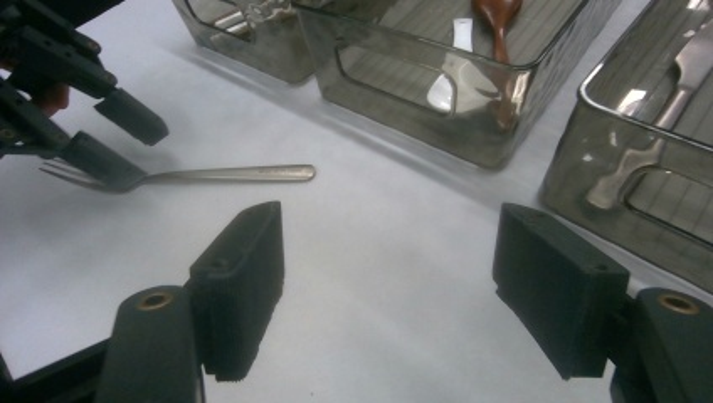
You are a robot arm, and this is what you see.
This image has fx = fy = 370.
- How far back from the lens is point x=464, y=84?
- Roughly 18.6 cm.
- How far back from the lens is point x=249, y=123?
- Roughly 28.4 cm.
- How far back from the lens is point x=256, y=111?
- Roughly 29.1 cm.
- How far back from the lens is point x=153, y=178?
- Roughly 26.5 cm.
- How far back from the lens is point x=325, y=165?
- Roughly 24.9 cm.
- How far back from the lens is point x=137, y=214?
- Roughly 24.9 cm.
